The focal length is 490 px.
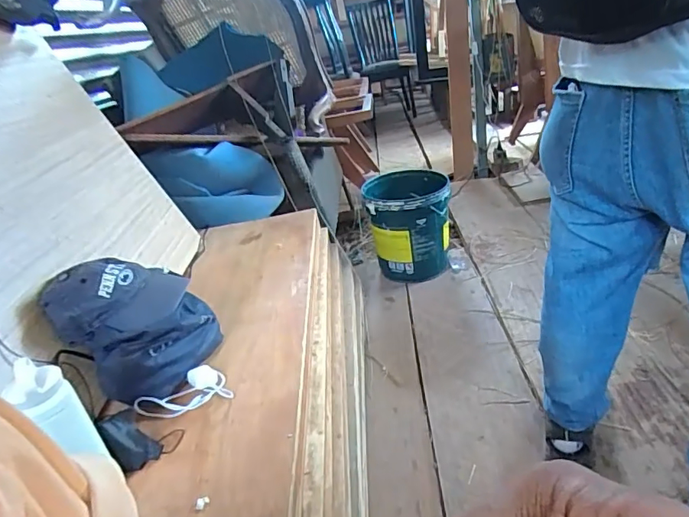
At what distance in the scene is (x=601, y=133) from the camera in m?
0.618

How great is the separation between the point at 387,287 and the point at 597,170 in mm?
1103

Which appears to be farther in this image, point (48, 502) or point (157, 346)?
point (157, 346)

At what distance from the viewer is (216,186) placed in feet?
5.278

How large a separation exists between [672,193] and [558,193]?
0.182m

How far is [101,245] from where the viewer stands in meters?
1.110

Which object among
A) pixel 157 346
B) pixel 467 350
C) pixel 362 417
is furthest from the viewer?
pixel 467 350

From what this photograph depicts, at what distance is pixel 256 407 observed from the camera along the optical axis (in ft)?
2.819

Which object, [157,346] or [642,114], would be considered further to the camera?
[157,346]

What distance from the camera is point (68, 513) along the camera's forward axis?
10.21 inches

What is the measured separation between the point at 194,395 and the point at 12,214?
1.523ft

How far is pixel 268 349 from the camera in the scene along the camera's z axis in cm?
97.8

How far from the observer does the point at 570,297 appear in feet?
2.593

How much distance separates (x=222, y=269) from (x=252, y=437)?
0.609m

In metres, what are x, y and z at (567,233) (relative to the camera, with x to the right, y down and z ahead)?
(0.365, -0.040, 0.758)

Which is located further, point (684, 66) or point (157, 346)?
point (157, 346)

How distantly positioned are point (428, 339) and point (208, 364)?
0.671m

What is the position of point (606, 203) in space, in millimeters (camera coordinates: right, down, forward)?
(395, -82, 688)

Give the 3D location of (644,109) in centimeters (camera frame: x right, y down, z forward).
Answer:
(37.8, -18.7, 56.2)

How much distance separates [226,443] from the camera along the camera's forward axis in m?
0.815

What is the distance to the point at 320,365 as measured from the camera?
1.035 meters

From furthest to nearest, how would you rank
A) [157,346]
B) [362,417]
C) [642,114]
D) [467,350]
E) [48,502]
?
1. [467,350]
2. [362,417]
3. [157,346]
4. [642,114]
5. [48,502]

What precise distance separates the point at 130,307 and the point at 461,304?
3.252ft
